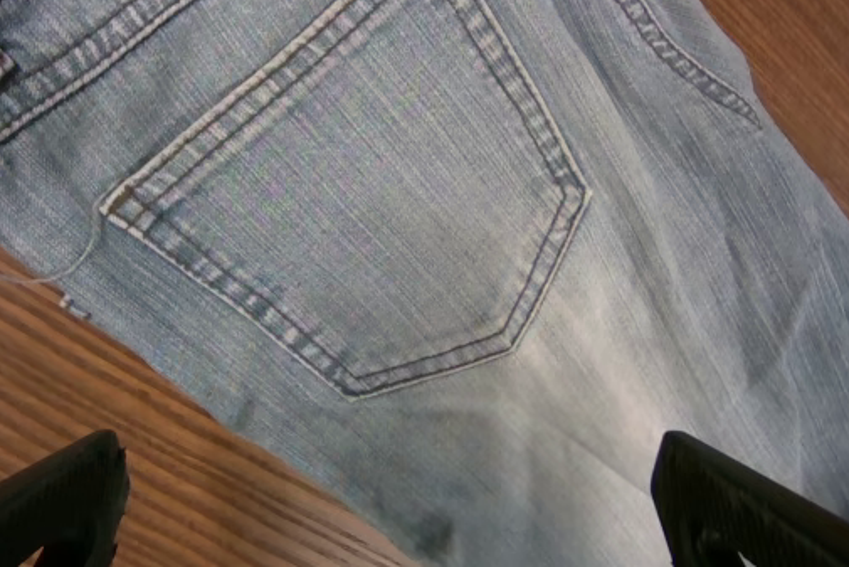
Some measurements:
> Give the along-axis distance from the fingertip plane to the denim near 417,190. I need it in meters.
0.133 m.
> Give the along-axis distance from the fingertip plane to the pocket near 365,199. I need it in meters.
0.126 m.
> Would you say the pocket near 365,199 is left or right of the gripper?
Left.
